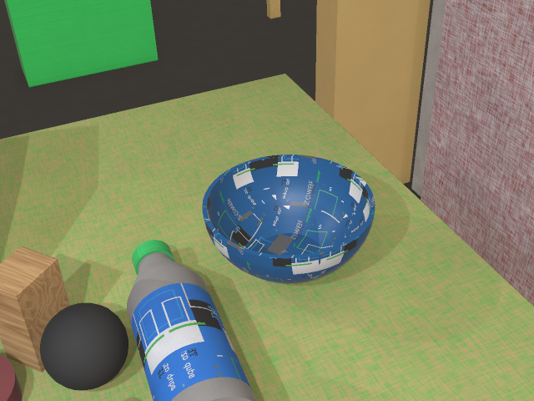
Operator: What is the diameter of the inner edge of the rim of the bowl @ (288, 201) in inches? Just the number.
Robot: 4.9
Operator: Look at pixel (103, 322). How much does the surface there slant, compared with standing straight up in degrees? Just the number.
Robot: 54
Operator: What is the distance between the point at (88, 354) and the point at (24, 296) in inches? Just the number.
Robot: 2.2
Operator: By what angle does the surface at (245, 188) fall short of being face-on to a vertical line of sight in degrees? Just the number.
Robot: 67
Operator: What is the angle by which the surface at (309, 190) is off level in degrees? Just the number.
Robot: 59
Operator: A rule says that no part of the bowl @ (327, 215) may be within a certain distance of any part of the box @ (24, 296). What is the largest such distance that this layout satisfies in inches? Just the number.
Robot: 4.3
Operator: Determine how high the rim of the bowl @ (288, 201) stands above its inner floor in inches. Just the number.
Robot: 2.1
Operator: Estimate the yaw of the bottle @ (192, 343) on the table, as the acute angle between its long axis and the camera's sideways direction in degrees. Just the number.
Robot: 70
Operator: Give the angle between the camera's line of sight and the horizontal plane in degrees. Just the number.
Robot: 37
